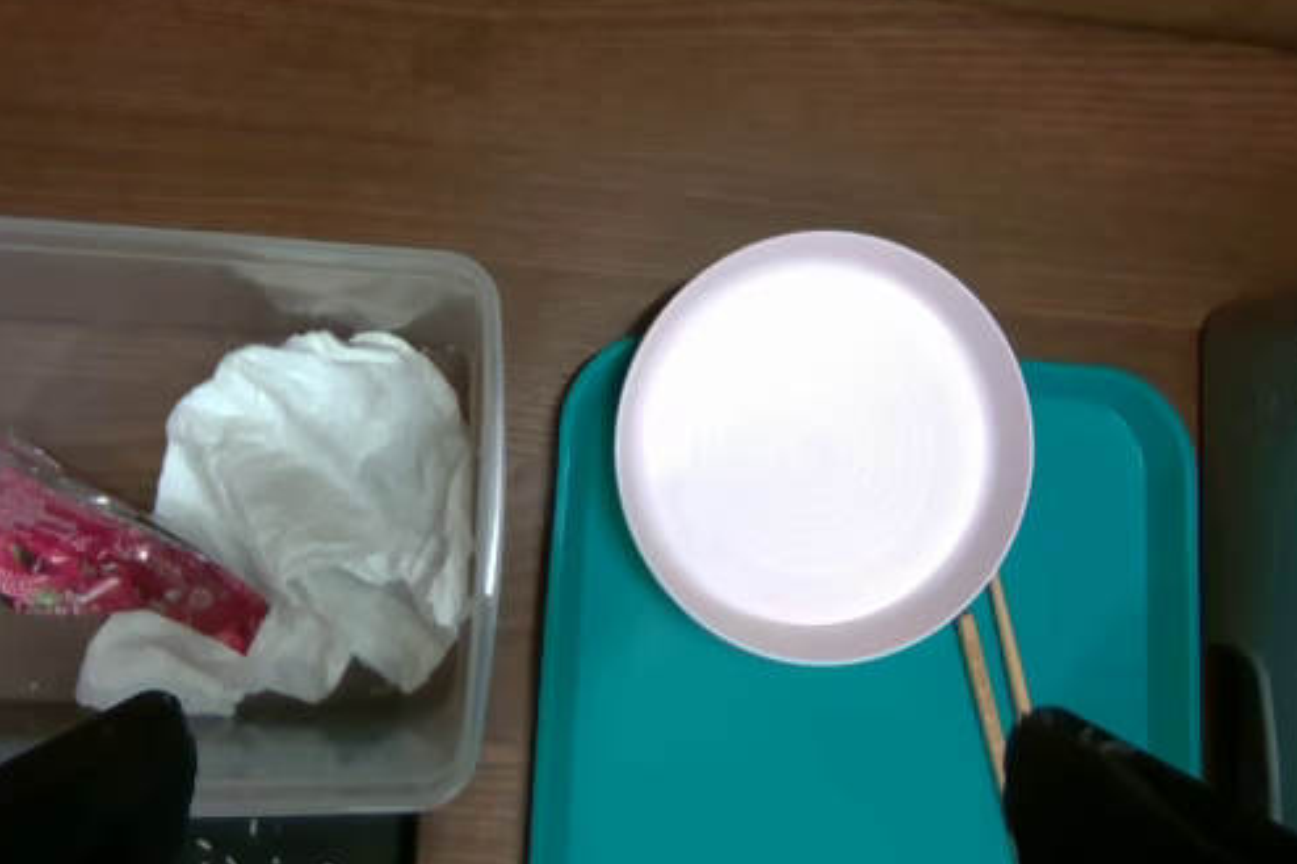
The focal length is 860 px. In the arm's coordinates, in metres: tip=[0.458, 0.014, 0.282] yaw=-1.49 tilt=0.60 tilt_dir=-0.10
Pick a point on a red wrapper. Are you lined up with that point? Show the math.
Red wrapper: pixel (43, 544)
Going straight down, the gripper lands at: (517, 601)
Gap right in the image ≈ -0.184 m
Gap up in the image ≈ 0.022 m
Image right, in the arm's axes = (cos(yaw), sin(yaw)) = (cos(-1.49), sin(-1.49)) = (0.081, -0.997)
Image up, in the arm's axes = (-sin(yaw), cos(yaw)) = (0.997, 0.081)
Move = gap right * image right + gap up * image up = -0.184 * (0.081, -0.997) + 0.022 * (0.997, 0.081) = (0.007, 0.185) m
New position = tip + move = (0.458, 0.014) + (0.007, 0.185) = (0.465, 0.199) m
Length of the move = sqrt(0.007^2 + 0.185^2) = 0.185 m
Lined up (within 0.02 m)? 0.185 >= 0.02, so no
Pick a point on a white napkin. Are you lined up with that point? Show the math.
White napkin: pixel (318, 474)
Going straight down, the gripper lands at: (517, 601)
Gap right in the image ≈ -0.083 m
Gap up in the image ≈ 0.053 m
Image right, in the arm's axes = (cos(yaw), sin(yaw)) = (cos(-1.49), sin(-1.49)) = (0.081, -0.997)
Image up, in the arm's axes = (-sin(yaw), cos(yaw)) = (0.997, 0.081)
Move = gap right * image right + gap up * image up = -0.083 * (0.081, -0.997) + 0.053 * (0.997, 0.081) = (0.046, 0.087) m
New position = tip + move = (0.458, 0.014) + (0.046, 0.087) = (0.504, 0.101) m
Length of the move = sqrt(0.046^2 + 0.087^2) = 0.098 m
Lined up (within 0.02 m)? 0.098 >= 0.02, so no
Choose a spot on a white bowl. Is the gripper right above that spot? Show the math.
White bowl: pixel (825, 418)
Going straight down, the gripper lands at: (517, 601)
Gap right in the image ≈ 0.137 m
Gap up in the image ≈ 0.084 m
Image right, in the arm's axes = (cos(yaw), sin(yaw)) = (cos(-1.49), sin(-1.49)) = (0.081, -0.997)
Image up, in the arm's axes = (-sin(yaw), cos(yaw)) = (0.997, 0.081)
Move = gap right * image right + gap up * image up = 0.137 * (0.081, -0.997) + 0.084 * (0.997, 0.081) = (0.095, -0.130) m
New position = tip + move = (0.458, 0.014) + (0.095, -0.130) = (0.553, -0.116) m
Length of the move = sqrt(0.095^2 + (-0.130)^2) = 0.161 m
Lined up (within 0.02 m)? 0.161 >= 0.02, so no
